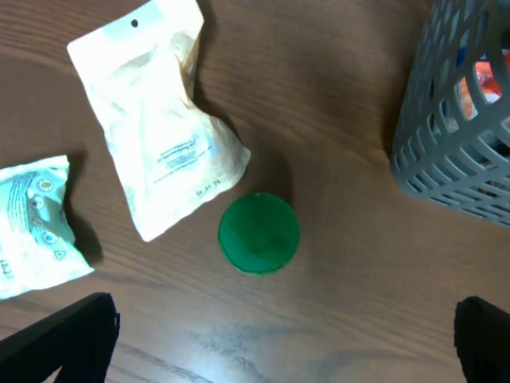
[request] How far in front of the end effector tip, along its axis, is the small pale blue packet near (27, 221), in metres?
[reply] 0.180
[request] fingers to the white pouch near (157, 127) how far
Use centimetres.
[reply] 28.7
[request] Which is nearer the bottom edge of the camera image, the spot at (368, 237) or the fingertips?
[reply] the fingertips
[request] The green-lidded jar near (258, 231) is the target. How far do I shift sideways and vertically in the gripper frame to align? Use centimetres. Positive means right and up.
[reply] -2.2, -7.6
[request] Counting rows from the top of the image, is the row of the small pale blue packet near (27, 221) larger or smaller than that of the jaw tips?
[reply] smaller
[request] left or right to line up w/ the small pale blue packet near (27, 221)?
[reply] left
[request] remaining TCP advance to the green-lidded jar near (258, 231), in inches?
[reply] 6.4
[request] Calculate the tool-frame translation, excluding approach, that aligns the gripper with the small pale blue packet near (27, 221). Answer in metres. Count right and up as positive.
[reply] -0.222, -0.079
